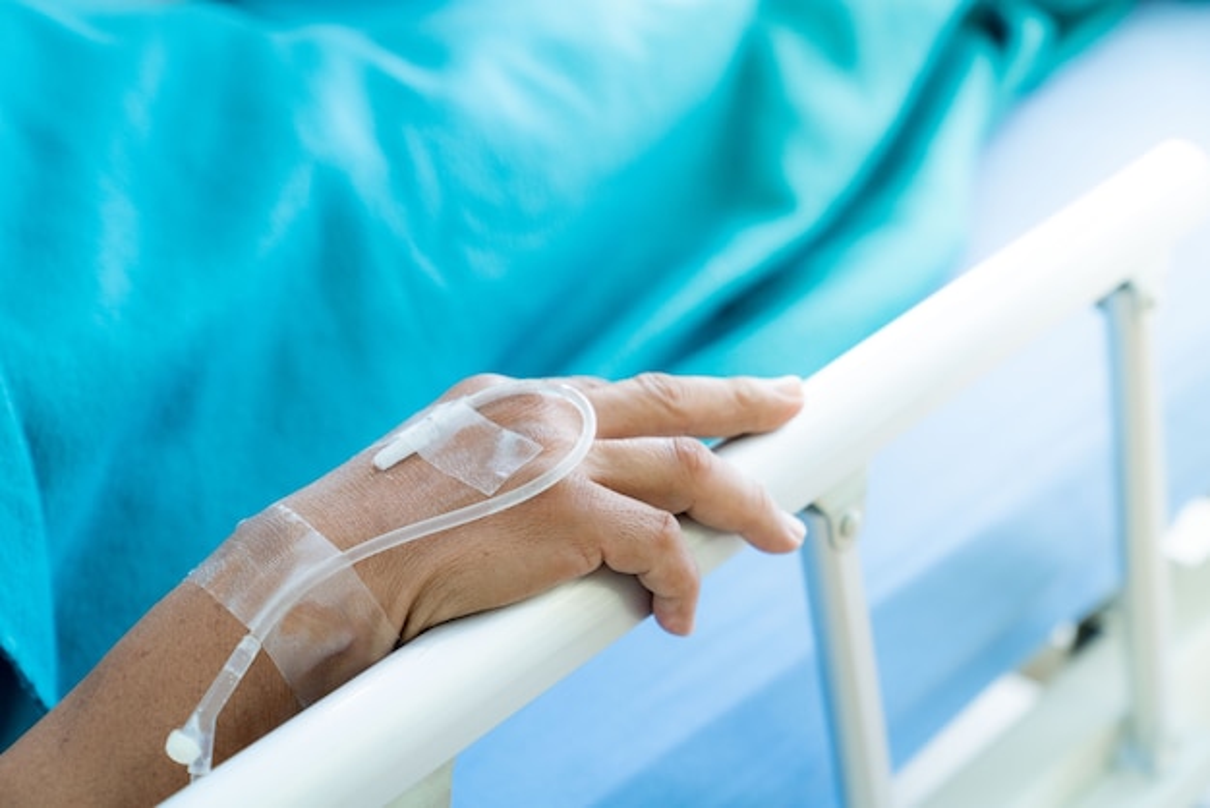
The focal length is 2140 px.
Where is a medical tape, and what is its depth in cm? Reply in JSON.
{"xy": [319, 611], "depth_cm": 73.4}
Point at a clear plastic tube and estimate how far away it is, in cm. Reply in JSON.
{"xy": [277, 606], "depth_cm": 72.2}
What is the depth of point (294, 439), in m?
0.947
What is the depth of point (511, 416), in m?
0.780
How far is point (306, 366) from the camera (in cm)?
95.3
